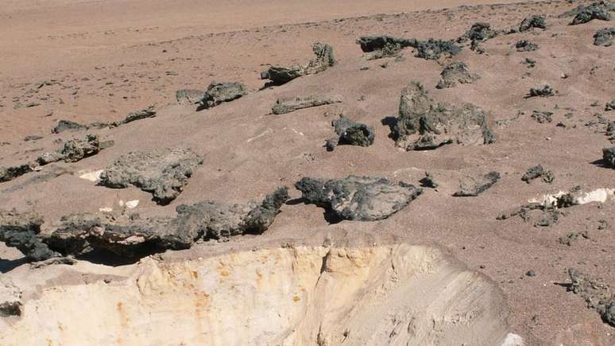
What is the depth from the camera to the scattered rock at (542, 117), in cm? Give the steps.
Edges: (530, 116), (552, 117)
Physical size across the view ~ 24.3 cm
Size in the image = sqrt((552 - 530)**2 + (117 - 116)**2) = 22 px
Focal length ~ 750 px
Depth = focal length * physical size / size in the image = 750 * 24.3 / 22 = 828.4 cm
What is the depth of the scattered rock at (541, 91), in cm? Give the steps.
Edges: (527, 93), (556, 91)
Physical size across the view ~ 36.2 cm
Size in the image = sqrt((556 - 527)**2 + (93 - 91)**2) = 29 px
Depth = focal length * physical size / size in the image = 750 * 36.2 / 29 = 936.2 cm
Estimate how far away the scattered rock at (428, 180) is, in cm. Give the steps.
Edges: (419, 183), (438, 183)
Physical size across the view ~ 18.0 cm
Size in the image = 438 - 419 = 19 px
Depth = focal length * physical size / size in the image = 750 * 18.0 / 19 = 710.5 cm
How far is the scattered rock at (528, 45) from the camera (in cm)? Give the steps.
Edges: (515, 45), (538, 45)
Physical size across the view ~ 33.0 cm
Size in the image = 538 - 515 = 23 px
Depth = focal length * physical size / size in the image = 750 * 33.0 / 23 = 1076.1 cm
